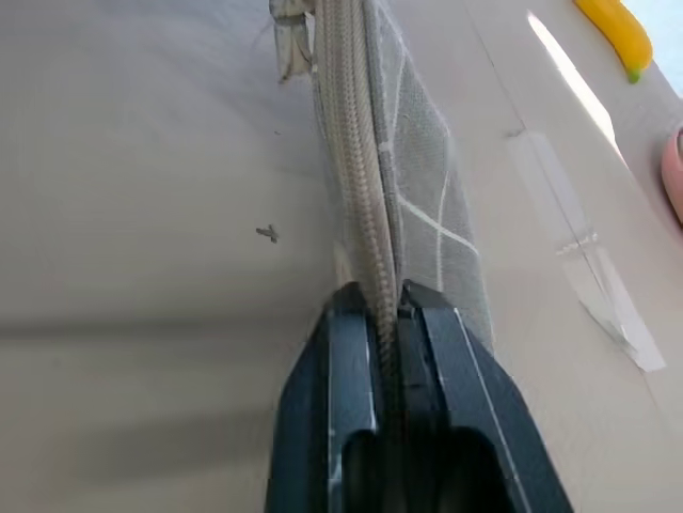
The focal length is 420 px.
[request] Could you check if the surface at <569, 419> is closer to the camera than 9.9cm? True or false?
[reply] false
[request] Range to the surface at <429, 336>? Use centimetres.
[reply] around 6.8cm
[request] camera to the surface at <580, 66> distance pls
Use centimetres.
[reply] around 42.5cm
[request] How far is it from the surface at <120, 52> over to the surface at <536, 158>? Use centimetres.
[reply] around 26.3cm
